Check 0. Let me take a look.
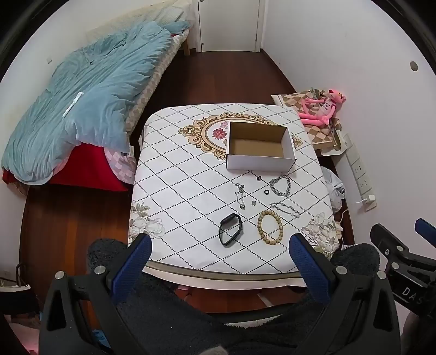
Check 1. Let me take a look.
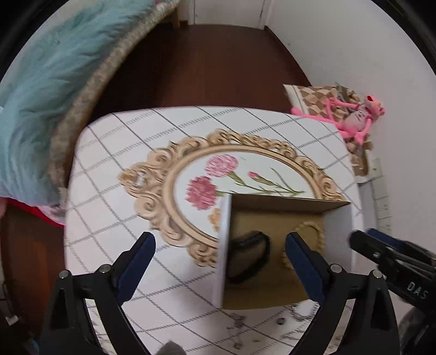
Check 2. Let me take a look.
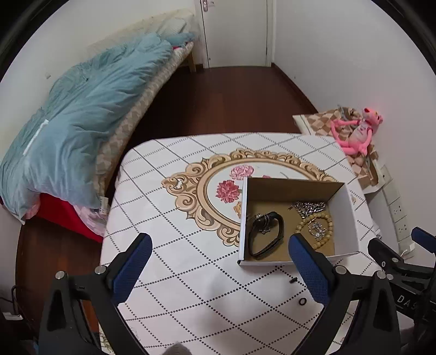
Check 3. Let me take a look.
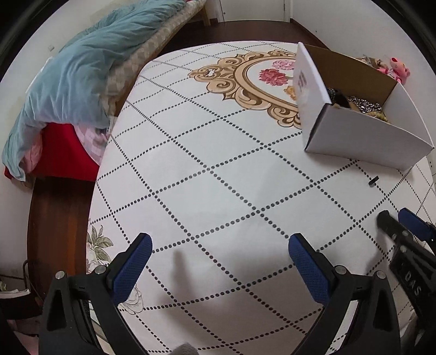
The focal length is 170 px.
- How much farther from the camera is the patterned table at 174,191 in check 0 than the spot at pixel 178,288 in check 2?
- 21.3 cm
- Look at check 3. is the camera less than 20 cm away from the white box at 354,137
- yes
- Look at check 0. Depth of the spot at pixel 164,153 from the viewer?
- 49.2 cm
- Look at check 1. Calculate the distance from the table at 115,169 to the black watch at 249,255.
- 24.9 cm
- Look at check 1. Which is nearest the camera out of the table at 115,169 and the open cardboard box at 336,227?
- the open cardboard box
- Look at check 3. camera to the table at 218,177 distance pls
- 16.2 cm
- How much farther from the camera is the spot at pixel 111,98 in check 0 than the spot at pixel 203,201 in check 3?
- 28.6 cm
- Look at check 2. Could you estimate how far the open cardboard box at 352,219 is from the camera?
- 19.5 cm
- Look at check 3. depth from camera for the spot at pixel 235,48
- 25.1 cm
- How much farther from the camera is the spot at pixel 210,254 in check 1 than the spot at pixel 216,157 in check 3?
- 4.4 cm
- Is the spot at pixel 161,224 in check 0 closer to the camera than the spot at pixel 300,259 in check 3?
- no
